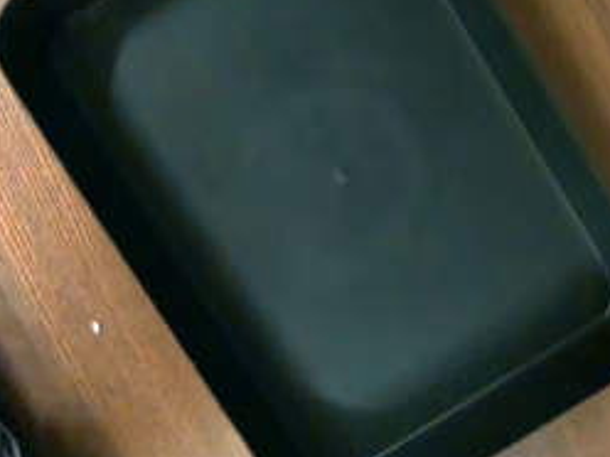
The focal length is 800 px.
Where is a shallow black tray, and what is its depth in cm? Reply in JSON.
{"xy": [271, 74], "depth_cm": 36.5}
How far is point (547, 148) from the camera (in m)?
0.370
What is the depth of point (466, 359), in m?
0.379
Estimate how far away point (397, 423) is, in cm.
37.9
